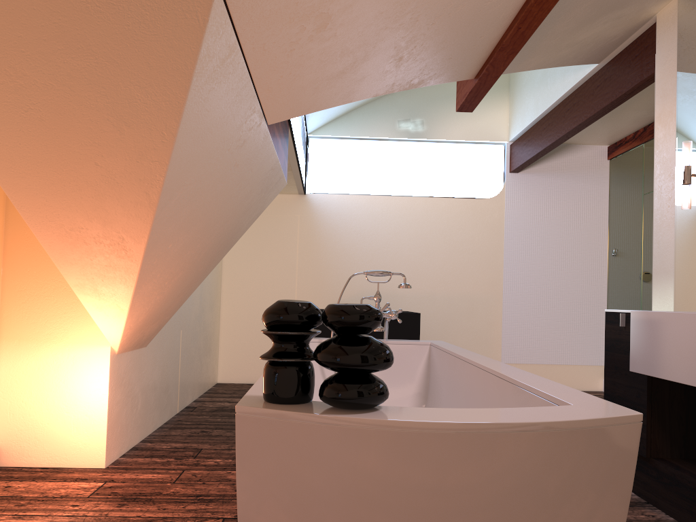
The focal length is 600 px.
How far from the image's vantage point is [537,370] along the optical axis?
20.0 feet

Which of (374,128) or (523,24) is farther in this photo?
(374,128)

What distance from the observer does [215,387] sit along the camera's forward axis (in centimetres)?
567

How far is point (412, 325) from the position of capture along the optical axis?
16.2 feet

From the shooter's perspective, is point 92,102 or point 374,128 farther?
point 374,128

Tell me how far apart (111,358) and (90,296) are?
564mm

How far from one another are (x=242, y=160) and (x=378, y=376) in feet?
4.25

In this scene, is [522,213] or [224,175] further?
[522,213]

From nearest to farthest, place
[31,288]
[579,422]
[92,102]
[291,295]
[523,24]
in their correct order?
[579,422] < [92,102] < [523,24] < [31,288] < [291,295]

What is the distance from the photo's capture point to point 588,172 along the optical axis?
6.17 m

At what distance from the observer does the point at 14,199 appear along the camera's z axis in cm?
199

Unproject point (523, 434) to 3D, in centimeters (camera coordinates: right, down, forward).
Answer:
(31, 27, 107)

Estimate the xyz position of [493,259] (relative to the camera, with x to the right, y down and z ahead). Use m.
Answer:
(1.47, -0.26, 6.10)

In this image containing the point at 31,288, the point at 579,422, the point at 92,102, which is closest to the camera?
the point at 579,422

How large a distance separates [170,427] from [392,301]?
9.09 ft

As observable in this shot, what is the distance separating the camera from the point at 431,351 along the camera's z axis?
3.07 m

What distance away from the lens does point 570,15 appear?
287 centimetres

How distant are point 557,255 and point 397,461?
5471 millimetres

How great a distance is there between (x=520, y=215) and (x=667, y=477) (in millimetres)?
3923

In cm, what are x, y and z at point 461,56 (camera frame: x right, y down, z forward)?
(53, -106, 279)

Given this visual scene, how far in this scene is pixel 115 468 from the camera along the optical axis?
298cm

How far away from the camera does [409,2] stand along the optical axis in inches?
77.8

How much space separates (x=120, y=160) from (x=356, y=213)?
4329 millimetres
